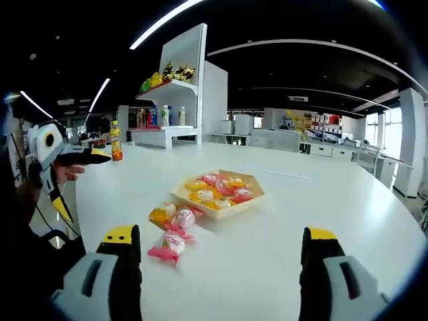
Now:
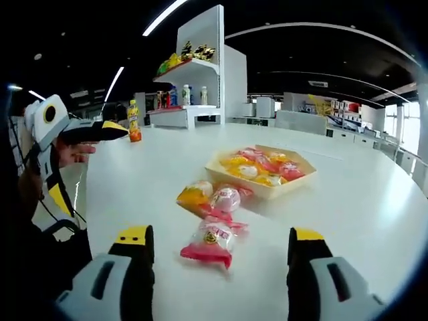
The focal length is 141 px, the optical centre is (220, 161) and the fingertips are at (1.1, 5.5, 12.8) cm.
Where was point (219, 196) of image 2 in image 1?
[178, 215]
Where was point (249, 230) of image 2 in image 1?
[196, 241]
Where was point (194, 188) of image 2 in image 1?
[160, 209]
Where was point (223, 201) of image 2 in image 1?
[180, 219]
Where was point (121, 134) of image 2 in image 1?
[105, 159]
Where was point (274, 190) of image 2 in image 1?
[220, 213]
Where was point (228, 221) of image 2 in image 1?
[182, 234]
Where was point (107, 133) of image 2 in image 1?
[94, 158]
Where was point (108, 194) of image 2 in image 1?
[91, 209]
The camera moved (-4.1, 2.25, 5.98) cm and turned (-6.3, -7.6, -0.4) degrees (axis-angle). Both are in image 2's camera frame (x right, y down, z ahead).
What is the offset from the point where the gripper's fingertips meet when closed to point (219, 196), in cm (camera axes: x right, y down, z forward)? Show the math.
In image 1: (178, 215)
Lens distortion: too large to triangulate
Depth by eye ≈ 17.4 cm
Right of the camera = (x − centre x) × depth / focal length = (219 − 220) × 17.4 / 141 = -0.1 cm
Down from the camera = (y − centre y) × depth / focal length = (196 − 161) × 17.4 / 141 = 4.3 cm
Offset = (right, down, depth) − fingertips = (-0.1, 4.3, 17.4) − (1.1, 5.5, 12.8) = (-1.2, -1.2, 4.6) cm
Between the fingers? no
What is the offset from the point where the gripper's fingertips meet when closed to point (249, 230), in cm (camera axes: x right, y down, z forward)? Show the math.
In image 1: (196, 241)
Lens distortion: too large to triangulate
Depth by eye ≈ 14.3 cm
Right of the camera ≈ 3.3 cm
Down from the camera ≈ 7.8 cm
Offset = (right, down, depth) − fingertips = (3.3, 7.8, 14.3) − (1.1, 5.5, 12.8) = (2.2, 2.3, 1.5) cm
Between the fingers? no
